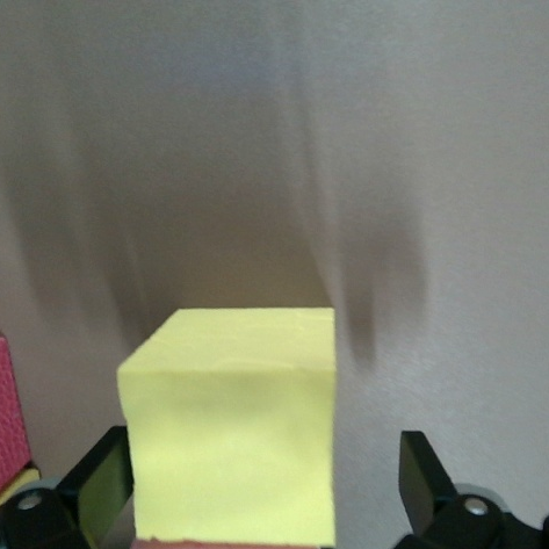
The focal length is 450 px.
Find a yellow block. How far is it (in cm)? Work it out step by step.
Position in the image: (228, 391)
Opposite edges: (128, 427), (332, 427)
Apparent span = 332 − 128 = 204 px
Physical span ≈ 5.6 cm
Depth = focal length × physical span / apparent span = 450 × 5.6 / 204 = 12.4 cm
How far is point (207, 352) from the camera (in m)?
0.13
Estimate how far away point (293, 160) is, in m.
0.17
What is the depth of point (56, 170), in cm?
17.4
